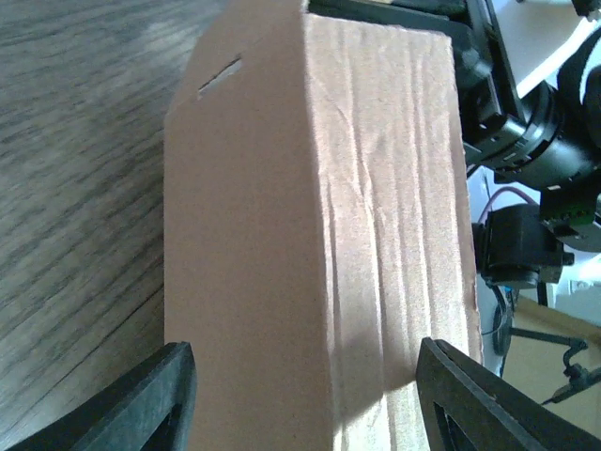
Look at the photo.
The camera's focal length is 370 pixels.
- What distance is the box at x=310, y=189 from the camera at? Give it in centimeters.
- approx. 9.5 cm
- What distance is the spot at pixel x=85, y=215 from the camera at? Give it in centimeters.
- approx. 17.1 cm
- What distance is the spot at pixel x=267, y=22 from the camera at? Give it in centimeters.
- approx. 11.1 cm
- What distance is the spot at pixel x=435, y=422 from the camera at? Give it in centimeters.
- approx. 8.8 cm
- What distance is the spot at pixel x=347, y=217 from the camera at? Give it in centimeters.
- approx. 9.6 cm
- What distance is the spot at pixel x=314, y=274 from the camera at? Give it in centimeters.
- approx. 9.2 cm
